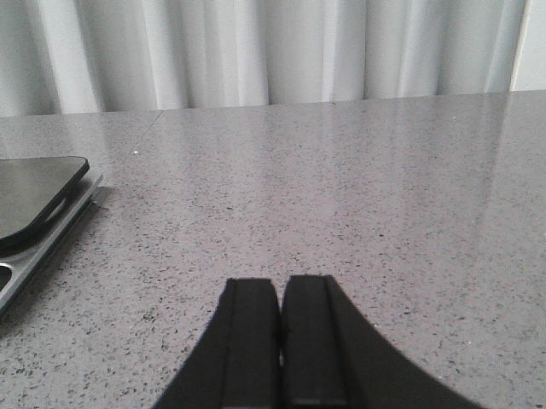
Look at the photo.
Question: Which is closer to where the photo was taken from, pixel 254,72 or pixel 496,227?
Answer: pixel 496,227

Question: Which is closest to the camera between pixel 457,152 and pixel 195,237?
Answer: pixel 195,237

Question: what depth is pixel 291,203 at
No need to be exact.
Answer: about 36 cm

